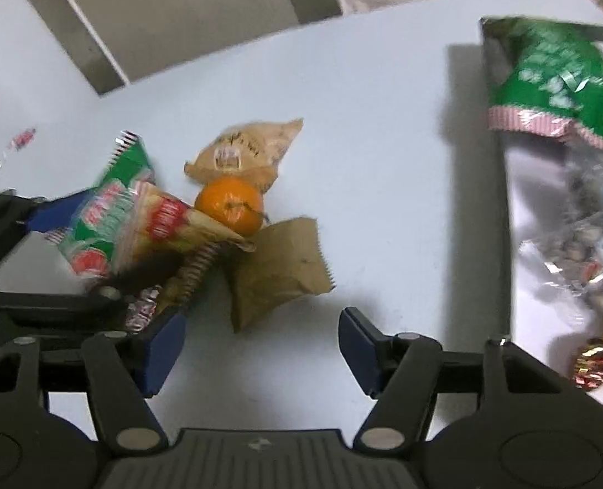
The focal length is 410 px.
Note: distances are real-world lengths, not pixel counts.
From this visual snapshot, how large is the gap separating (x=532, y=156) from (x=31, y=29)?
0.652 meters

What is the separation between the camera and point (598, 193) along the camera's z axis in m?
0.170

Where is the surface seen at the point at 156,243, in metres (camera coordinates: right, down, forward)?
(-0.076, 0.000, 0.212)

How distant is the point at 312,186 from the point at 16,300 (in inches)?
7.63

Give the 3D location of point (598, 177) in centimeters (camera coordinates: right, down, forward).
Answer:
(15.5, -3.1, 17.2)

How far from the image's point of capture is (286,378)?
21.2 centimetres

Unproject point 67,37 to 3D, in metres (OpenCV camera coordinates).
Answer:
(-0.314, -0.282, 0.450)

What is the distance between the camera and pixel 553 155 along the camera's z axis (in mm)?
226

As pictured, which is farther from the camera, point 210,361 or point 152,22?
point 152,22

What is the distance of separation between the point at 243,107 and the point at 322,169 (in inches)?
4.50

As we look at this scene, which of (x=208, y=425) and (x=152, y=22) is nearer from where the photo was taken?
(x=208, y=425)

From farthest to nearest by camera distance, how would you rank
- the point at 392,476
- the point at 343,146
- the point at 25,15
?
the point at 25,15 > the point at 343,146 > the point at 392,476

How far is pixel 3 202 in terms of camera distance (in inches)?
8.57

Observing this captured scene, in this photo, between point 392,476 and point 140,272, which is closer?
point 392,476

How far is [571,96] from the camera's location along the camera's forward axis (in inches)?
7.09

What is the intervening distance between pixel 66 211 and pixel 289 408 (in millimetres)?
174

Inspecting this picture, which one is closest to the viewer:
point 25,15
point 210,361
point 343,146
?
point 210,361

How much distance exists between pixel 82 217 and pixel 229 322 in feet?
0.351

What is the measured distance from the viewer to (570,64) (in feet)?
0.587

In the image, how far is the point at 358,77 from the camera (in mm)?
327

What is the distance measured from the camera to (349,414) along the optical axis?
193mm

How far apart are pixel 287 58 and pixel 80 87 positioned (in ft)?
1.291

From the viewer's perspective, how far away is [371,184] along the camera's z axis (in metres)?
0.265
